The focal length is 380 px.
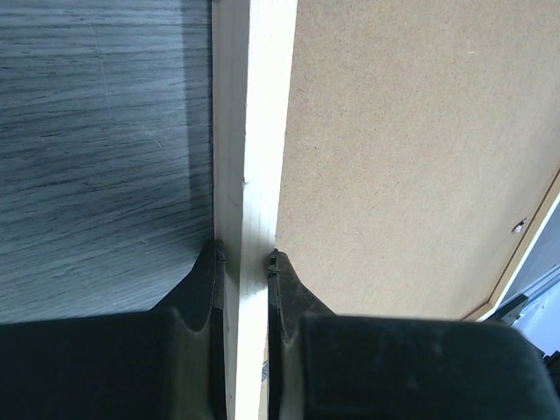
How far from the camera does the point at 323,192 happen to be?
162 mm

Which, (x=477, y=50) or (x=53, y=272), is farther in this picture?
(x=477, y=50)

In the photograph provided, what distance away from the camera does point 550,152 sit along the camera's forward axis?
1.006 ft

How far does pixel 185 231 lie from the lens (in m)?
0.139

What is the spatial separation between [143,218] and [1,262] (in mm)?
42

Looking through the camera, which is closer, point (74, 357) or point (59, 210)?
point (74, 357)

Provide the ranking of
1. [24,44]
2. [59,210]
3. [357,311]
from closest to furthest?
[24,44], [59,210], [357,311]

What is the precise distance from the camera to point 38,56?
0.086 meters

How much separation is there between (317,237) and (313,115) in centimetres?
6.1

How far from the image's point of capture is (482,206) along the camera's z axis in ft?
0.902

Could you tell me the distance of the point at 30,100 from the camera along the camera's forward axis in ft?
0.293

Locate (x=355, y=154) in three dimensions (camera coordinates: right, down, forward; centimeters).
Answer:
(3.2, -2.4, 16.3)

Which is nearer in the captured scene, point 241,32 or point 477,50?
point 241,32

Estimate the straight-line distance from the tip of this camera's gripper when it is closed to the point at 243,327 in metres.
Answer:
0.029

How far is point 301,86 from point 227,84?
0.029m

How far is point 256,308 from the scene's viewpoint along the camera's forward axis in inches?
5.96

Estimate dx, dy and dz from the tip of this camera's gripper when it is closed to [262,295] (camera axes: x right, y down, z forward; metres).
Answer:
(0.004, 0.015, 0.000)

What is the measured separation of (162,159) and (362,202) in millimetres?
102

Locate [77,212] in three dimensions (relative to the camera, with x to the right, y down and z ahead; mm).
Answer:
(-61, 1, 110)

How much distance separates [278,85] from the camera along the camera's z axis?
11.0 centimetres

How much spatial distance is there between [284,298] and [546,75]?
0.772 ft

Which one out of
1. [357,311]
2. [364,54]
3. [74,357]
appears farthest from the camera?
[357,311]

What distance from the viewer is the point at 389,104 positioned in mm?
160

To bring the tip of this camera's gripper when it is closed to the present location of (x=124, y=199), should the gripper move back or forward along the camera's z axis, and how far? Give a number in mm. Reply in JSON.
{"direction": "back", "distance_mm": 31}

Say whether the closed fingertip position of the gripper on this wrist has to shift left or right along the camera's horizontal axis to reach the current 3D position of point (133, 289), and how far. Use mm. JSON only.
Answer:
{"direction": "left", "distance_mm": 43}

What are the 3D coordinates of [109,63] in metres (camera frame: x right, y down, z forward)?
(-0.045, -0.038, 0.096)
